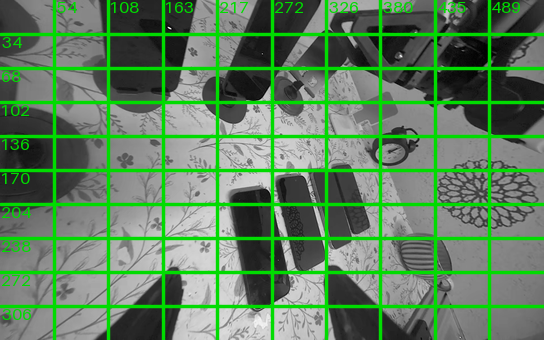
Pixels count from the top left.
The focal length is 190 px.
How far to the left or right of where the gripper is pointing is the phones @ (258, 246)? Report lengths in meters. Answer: 0.006 m to the right
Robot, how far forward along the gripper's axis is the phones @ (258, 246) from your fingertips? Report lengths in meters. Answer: about 0.136 m
